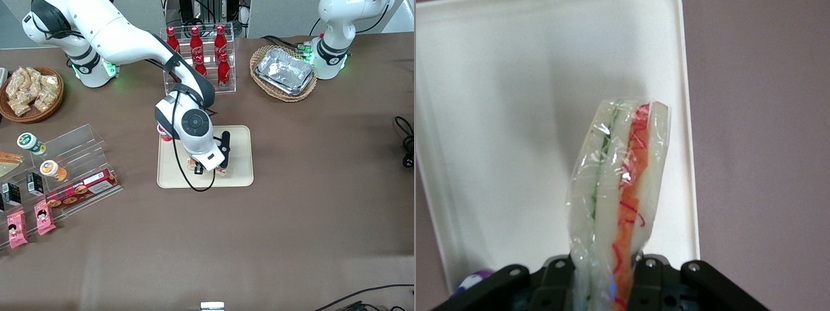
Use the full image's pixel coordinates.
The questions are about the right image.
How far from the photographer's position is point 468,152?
25.3 cm

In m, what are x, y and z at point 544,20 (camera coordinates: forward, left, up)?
(0.228, 0.075, 0.125)

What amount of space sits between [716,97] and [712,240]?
0.142 meters

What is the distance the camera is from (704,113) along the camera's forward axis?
0.234 meters

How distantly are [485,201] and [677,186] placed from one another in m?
0.200

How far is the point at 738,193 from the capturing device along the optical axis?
24.5cm

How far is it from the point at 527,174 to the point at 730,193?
204 mm

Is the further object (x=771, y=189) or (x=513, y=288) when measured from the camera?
(x=771, y=189)

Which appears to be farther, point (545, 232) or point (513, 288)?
point (545, 232)

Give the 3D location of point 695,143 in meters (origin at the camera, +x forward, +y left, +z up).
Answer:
(0.239, -0.066, 0.012)

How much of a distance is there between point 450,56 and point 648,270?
0.267 m

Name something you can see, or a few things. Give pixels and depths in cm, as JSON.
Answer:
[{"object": "sandwich", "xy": [617, 195], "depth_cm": 12.9}]

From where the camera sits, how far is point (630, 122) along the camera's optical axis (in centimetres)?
15.5

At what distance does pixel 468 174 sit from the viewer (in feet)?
0.844

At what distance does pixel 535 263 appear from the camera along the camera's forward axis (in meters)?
0.269

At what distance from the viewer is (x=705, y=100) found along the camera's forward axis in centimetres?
23.2

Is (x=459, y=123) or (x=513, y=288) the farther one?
(x=459, y=123)

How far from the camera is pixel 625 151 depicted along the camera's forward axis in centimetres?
14.3
